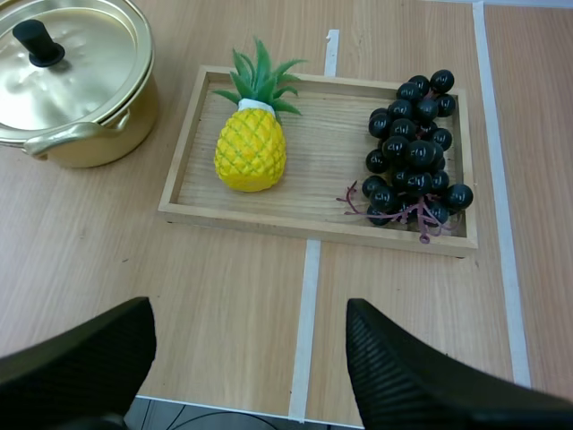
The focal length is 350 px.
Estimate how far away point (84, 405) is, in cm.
7.8
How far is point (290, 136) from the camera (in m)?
0.333
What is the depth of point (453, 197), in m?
0.262
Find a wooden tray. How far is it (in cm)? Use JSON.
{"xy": [329, 141], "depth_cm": 33.1}
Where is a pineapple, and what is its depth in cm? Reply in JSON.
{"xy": [252, 151], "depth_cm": 26.3}
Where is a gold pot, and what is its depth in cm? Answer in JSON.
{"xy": [78, 90], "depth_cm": 27.7}
